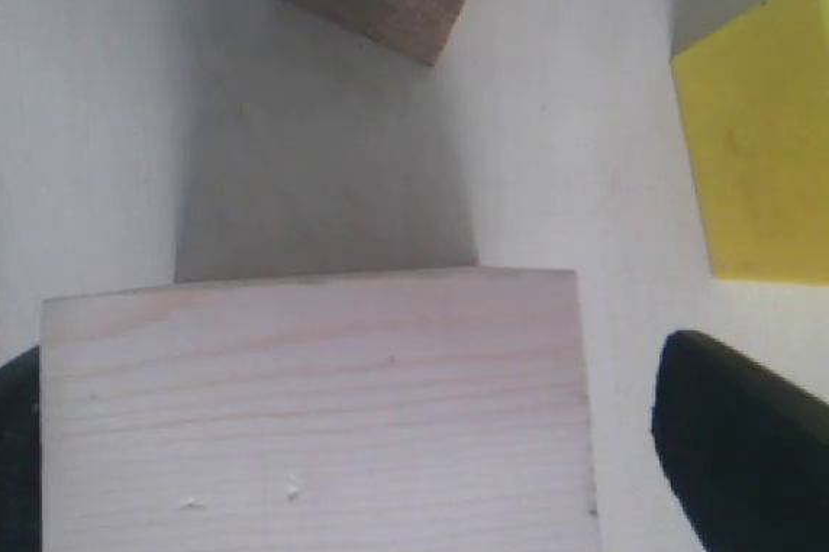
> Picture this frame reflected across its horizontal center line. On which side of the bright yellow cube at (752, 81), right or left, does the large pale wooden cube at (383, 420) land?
left
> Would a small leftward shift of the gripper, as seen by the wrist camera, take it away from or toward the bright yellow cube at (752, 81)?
away from
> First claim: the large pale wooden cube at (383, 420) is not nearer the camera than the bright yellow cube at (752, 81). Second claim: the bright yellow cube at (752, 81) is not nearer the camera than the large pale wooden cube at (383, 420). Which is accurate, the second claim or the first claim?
the second claim
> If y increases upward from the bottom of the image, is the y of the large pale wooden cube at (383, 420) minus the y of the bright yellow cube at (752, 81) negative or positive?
negative
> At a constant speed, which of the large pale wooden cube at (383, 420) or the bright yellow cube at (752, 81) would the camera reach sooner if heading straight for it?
the large pale wooden cube
